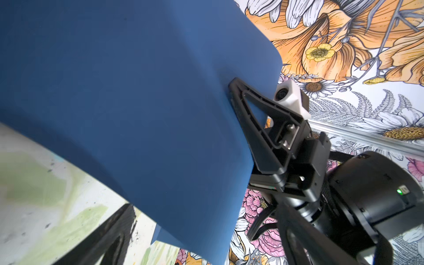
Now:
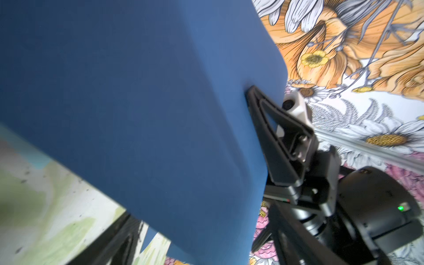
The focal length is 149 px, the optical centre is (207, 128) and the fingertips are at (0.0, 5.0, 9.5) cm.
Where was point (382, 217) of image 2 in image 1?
[380, 201]
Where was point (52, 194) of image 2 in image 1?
[71, 182]
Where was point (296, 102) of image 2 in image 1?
[289, 91]
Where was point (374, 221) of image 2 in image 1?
[372, 206]
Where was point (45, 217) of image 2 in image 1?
[66, 201]
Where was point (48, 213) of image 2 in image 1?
[68, 198]
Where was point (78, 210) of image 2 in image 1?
[93, 198]
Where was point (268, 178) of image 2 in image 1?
[254, 167]
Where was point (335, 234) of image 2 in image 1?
[333, 221]
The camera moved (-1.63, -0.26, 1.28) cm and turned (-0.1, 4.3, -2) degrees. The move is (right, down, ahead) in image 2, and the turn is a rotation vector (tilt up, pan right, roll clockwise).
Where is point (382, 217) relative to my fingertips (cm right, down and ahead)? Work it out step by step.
Same point in image 1: (380, 201)
Lens distortion: small
Corrected for the turn = (380, 201) rotated by (0.1, -4.3, 2) degrees = (353, 200)
Shift in x = 353 - 382 = -29 px
Pixels from centre = 353 - 207 = 146 px
Depth = (focal length * move right - pixels from centre * move ahead) / shift = (149 * (-1.63) - 146 * 1.28) / (-29) = (-242.87 - 186.88) / (-29) = -429.75 / (-29) = 14.8 cm
Right of the camera: about 17.4 cm
Down from the camera: about 8.3 cm
From the fingertips = (right, down, depth) - fingertips = (17.4, 8.3, 14.8) - (0.0, 5.0, 9.5) = (17.4, 3.3, 5.3) cm
Would closing now pinch that exact spot? no
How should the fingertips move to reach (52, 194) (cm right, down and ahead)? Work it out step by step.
Same point in image 1: (71, 182)
Lens distortion: small
Corrected for the turn = (71, 182) rotated by (0.1, -4.3, 2) degrees = (47, 181)
Shift in y = 181 - 194 = -13 px
Pixels from centre = 181 - 128 = 53 px
Depth = (focal length * move down - pixels from centre * move ahead) / shift = (149 * (-0.26) - 53 * 1.28) / (-13) = (-38.74 - 67.84) / (-13) = -106.58 / (-13) = 8.2 cm
Right of the camera: about -8.6 cm
Down from the camera: about 3.4 cm
From the fingertips = (right, down, depth) - fingertips = (-8.6, 3.4, 8.2) - (0.0, 5.0, 9.5) = (-8.6, -1.6, -1.3) cm
Would closing now pinch that exact spot? no
